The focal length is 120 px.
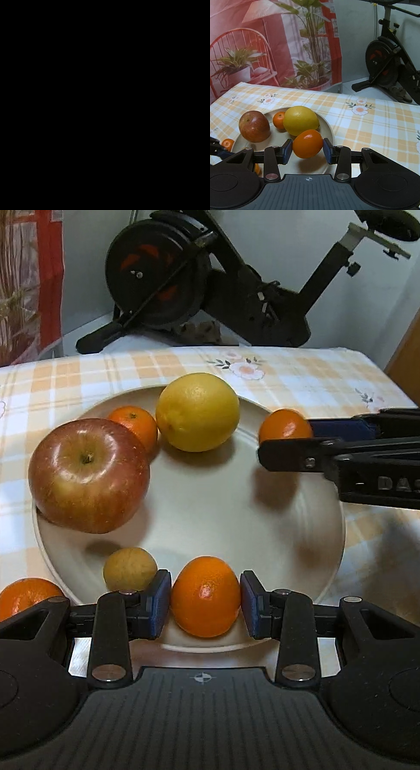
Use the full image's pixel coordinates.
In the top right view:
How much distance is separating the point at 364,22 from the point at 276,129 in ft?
4.596

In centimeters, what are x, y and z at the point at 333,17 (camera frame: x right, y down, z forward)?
(13.6, -61.6, 67.6)

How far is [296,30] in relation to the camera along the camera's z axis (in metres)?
0.627

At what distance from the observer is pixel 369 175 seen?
0.174 feet

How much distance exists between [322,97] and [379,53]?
3.166ft

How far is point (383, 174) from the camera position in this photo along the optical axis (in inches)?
2.01

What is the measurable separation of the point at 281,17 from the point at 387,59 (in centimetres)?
88.8

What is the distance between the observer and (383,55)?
0.903 metres

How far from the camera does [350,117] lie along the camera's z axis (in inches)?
9.89

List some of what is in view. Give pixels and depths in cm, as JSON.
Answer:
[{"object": "printed backdrop", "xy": [248, 40], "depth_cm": 51.9}, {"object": "orange fruit", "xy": [307, 143], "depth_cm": 12.7}, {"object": "lemon", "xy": [301, 120], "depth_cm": 19.3}, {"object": "exercise bike", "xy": [394, 68], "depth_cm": 84.6}, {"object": "apple", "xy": [254, 127], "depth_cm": 19.0}]

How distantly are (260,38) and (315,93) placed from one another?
491 mm

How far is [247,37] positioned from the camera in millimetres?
507

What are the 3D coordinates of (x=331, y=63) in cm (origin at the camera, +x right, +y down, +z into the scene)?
(12.0, -30.7, 85.1)

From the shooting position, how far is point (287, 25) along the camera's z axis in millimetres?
582

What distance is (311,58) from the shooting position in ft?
2.510

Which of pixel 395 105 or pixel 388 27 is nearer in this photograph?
pixel 395 105

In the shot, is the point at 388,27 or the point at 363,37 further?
the point at 363,37

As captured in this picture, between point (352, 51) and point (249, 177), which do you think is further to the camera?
point (352, 51)
